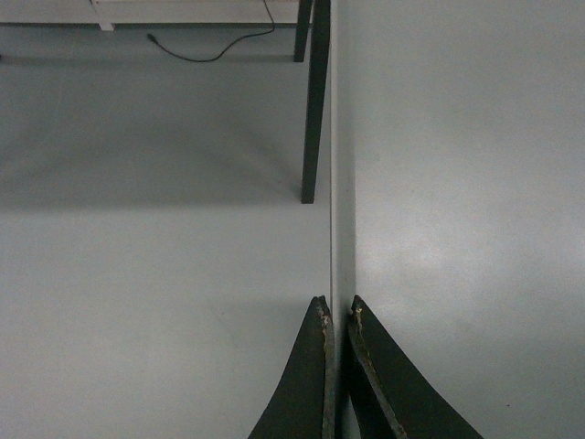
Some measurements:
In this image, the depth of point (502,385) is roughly 11 centimetres.
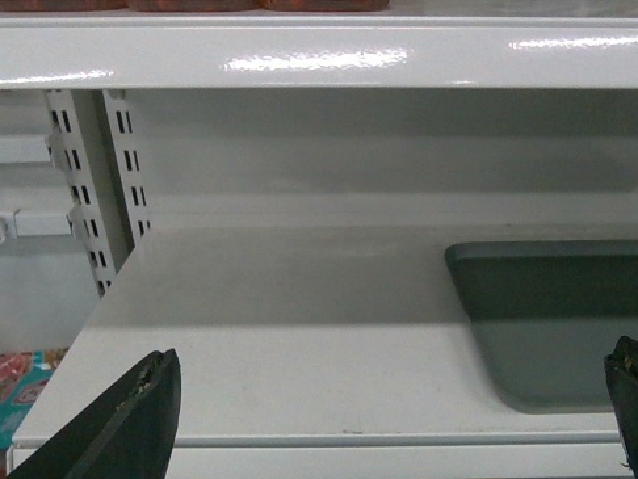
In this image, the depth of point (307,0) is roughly 27 centimetres.
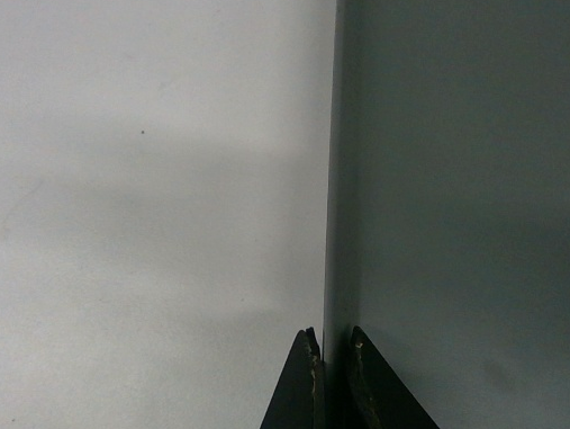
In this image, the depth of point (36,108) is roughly 14 centimetres.
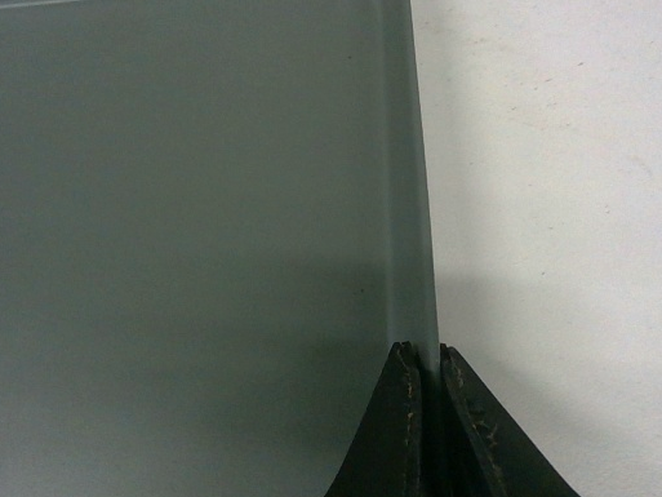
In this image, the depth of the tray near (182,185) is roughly 14 centimetres.
